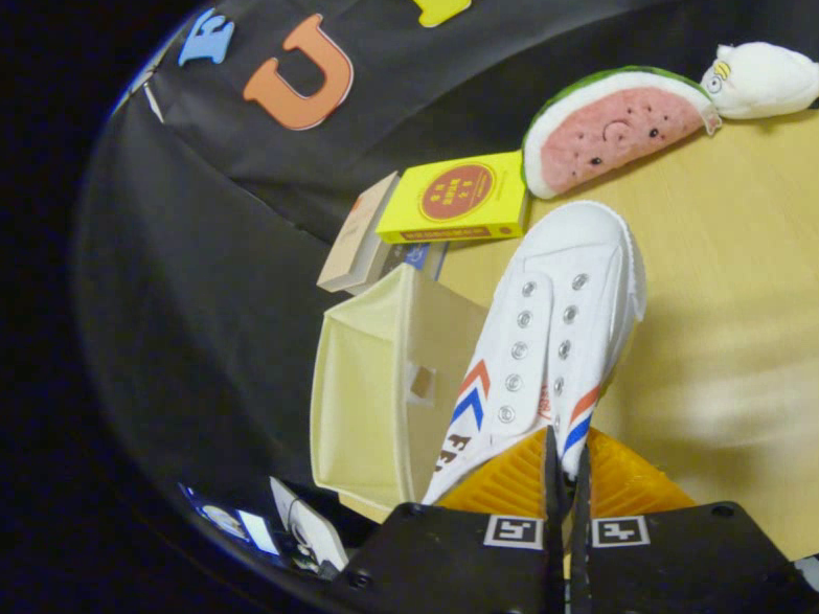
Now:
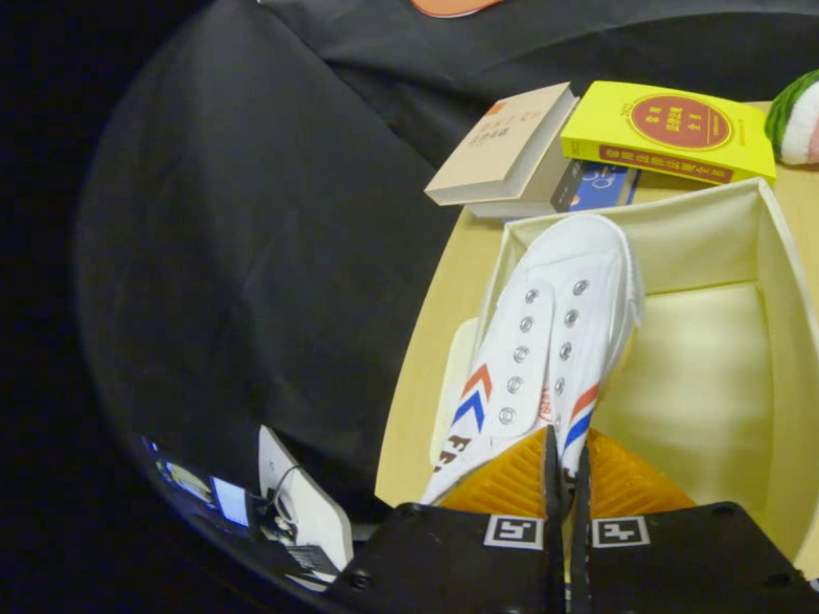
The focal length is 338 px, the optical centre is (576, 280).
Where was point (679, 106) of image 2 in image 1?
[458, 176]
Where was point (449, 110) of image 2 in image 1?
[336, 204]
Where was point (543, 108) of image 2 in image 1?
[375, 203]
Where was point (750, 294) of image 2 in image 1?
hidden
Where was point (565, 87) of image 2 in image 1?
[391, 179]
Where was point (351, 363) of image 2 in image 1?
hidden
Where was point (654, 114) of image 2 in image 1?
[438, 192]
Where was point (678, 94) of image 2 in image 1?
[461, 163]
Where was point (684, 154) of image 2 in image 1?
[450, 224]
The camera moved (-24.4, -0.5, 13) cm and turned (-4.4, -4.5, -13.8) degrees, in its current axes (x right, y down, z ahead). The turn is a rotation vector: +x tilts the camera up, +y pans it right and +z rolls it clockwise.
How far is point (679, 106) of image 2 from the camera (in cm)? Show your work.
Same point in image 1: (458, 176)
Lens distortion: too large to triangulate
Estimated depth ≈ 38.3 cm
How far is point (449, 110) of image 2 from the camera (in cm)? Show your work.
Same point in image 1: (336, 204)
Lens distortion: too large to triangulate
Estimated depth ≈ 64.5 cm
